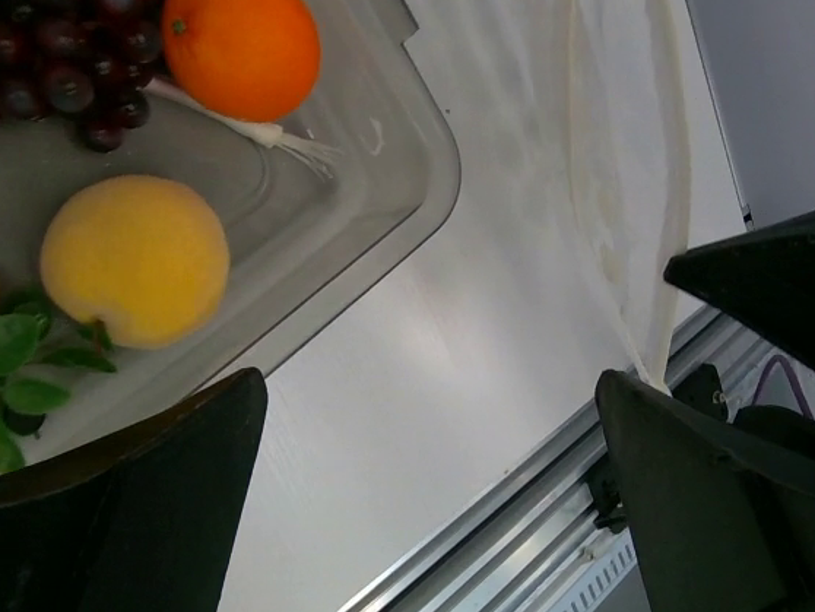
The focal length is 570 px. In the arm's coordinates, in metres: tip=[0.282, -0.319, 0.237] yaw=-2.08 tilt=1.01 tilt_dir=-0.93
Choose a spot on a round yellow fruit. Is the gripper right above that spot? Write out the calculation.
Round yellow fruit: pixel (138, 260)
Where the gripper would land: (275, 357)
Error right in the image ≈ -0.058 m
Error up in the image ≈ 0.042 m
Image right, in the arm's axes = (cos(yaw), sin(yaw)) = (cos(-2.08), sin(-2.08)) = (-0.487, -0.873)
Image up, in the arm's axes = (-sin(yaw), cos(yaw)) = (0.873, -0.487)
Move = error right · image right + error up · image up = -0.058 · (-0.487, -0.873) + 0.042 · (0.873, -0.487) = (0.065, 0.030) m
Goal = tip + move = (0.282, -0.319) + (0.065, 0.030) = (0.347, -0.289) m
Length of the move = √(0.065² + 0.030²) = 0.072 m
Lined up (within 0.02 m)? 0.072 ≥ 0.02, so no
